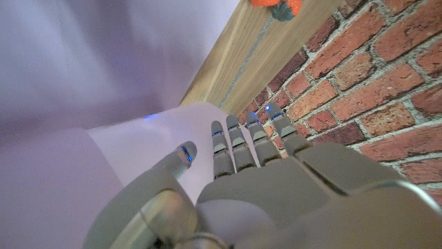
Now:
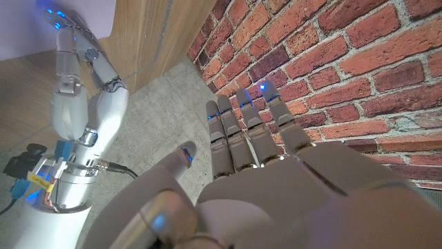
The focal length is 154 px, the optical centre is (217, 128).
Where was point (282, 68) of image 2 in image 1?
[354, 148]
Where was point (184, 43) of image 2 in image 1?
[237, 110]
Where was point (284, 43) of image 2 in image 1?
[357, 120]
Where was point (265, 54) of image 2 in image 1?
[330, 129]
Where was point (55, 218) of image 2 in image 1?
out of view
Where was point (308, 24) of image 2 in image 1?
[394, 104]
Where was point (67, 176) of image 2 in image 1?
out of view
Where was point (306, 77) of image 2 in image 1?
[395, 164]
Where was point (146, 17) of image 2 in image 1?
[211, 92]
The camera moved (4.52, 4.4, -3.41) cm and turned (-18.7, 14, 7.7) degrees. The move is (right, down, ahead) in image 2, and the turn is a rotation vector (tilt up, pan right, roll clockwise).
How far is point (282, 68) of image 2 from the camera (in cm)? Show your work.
Match in image 1: (354, 148)
Lens distortion: small, but non-square pixels can throw off triangulation
Depth by eye: about 57.6 cm
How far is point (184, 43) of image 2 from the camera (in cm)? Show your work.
Match in image 1: (237, 110)
Lens distortion: small, but non-square pixels can throw off triangulation
Depth by eye: about 70.1 cm
